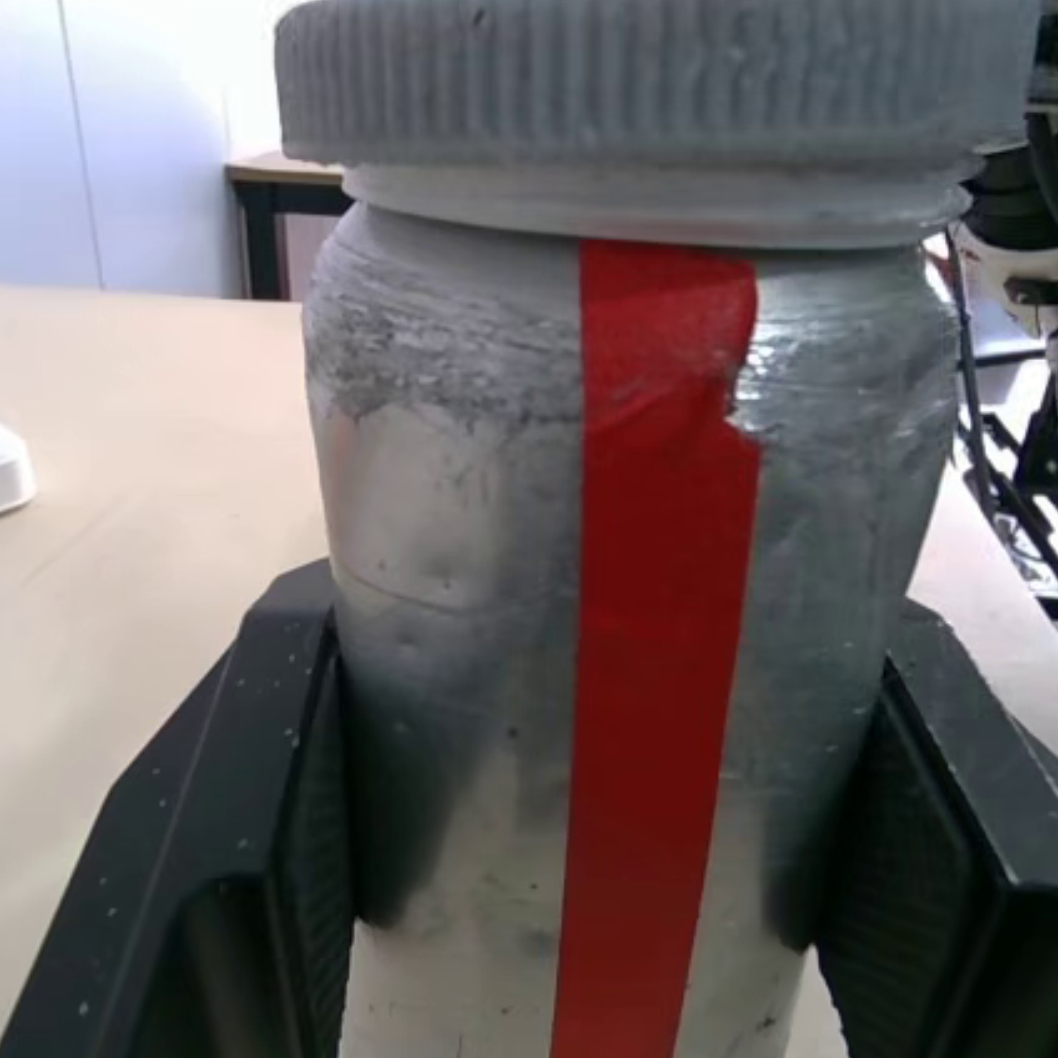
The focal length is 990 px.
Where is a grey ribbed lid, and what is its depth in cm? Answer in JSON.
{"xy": [924, 43], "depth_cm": 5.4}
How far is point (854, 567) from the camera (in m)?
0.061
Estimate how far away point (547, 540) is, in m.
0.058
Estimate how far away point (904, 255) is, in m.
0.061
